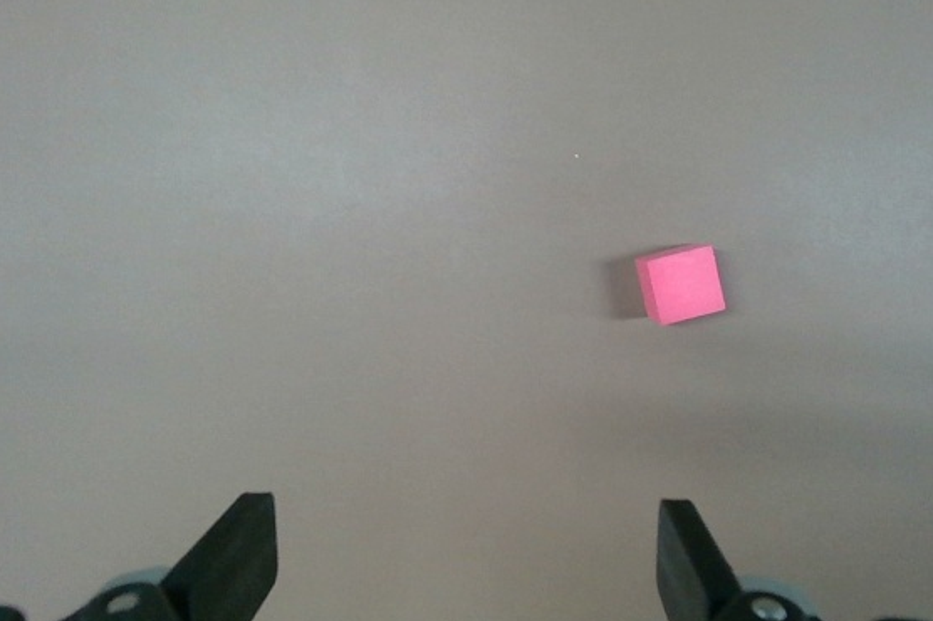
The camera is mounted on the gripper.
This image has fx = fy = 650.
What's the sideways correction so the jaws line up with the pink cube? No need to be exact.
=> It comes to 6 inches to the right.
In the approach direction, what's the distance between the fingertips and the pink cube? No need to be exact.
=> About 16 inches along the axis.
